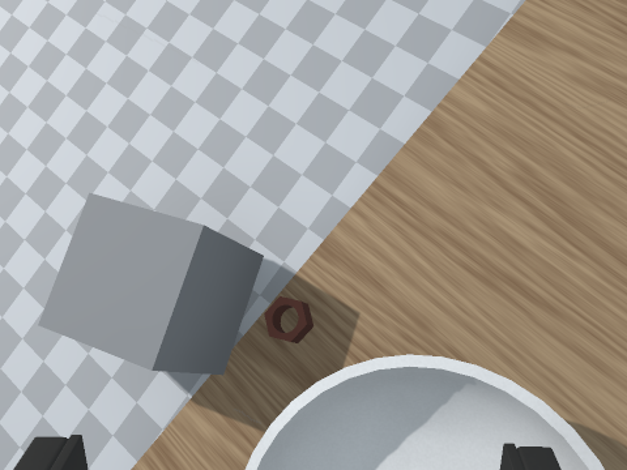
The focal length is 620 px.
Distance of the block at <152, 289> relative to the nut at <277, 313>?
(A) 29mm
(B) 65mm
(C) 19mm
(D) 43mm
(D)
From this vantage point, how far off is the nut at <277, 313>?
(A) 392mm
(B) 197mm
(B)
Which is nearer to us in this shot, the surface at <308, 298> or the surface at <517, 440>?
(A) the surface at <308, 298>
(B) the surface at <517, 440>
(B)
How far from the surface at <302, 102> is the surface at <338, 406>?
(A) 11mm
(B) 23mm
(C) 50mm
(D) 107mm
(D)
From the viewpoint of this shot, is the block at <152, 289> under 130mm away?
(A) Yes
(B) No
(B)
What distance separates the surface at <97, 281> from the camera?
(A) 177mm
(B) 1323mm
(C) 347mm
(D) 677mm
(A)
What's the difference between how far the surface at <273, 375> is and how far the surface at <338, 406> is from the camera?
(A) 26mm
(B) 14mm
(A)
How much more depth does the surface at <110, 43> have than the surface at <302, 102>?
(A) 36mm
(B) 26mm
(A)
